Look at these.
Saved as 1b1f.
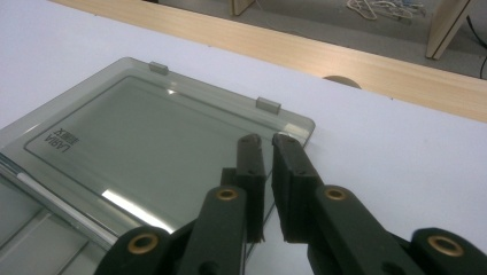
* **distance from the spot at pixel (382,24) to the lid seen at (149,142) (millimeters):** 1645
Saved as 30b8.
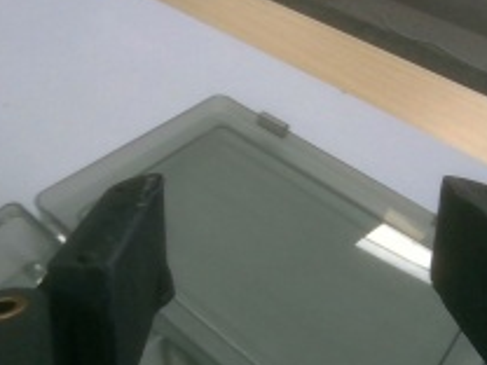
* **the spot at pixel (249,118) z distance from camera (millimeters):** 330
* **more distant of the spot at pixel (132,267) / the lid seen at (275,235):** lid seen at (275,235)
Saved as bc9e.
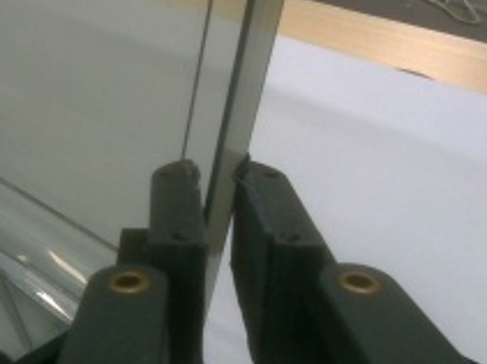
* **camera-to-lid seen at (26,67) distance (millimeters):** 114
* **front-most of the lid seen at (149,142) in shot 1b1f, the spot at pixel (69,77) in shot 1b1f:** lid seen at (149,142) in shot 1b1f
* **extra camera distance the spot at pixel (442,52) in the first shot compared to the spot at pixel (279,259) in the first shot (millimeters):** 1100
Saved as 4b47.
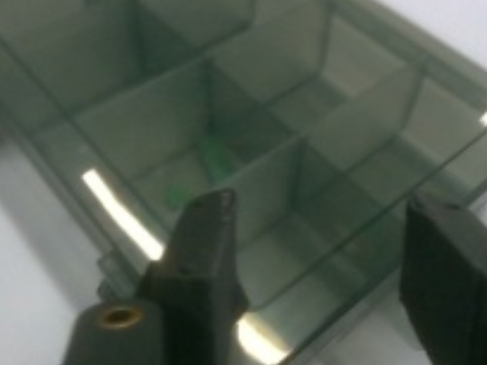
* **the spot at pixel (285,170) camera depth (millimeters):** 166
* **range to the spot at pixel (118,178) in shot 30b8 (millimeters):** 291
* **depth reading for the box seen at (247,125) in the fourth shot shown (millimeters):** 182
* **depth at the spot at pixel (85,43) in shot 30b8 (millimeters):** 382
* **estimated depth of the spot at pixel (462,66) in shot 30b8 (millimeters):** 1430
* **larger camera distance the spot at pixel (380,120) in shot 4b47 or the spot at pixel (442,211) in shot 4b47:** spot at pixel (380,120) in shot 4b47
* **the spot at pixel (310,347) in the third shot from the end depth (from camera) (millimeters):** 229
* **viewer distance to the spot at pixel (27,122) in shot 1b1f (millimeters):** 222
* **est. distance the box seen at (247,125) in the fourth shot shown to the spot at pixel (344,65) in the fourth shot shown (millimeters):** 67
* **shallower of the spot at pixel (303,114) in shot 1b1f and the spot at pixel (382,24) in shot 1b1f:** spot at pixel (303,114) in shot 1b1f
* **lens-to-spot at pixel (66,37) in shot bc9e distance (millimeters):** 103
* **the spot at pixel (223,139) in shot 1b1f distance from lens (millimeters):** 208
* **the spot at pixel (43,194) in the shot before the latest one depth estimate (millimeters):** 127
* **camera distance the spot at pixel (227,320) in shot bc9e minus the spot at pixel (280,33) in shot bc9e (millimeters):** -178
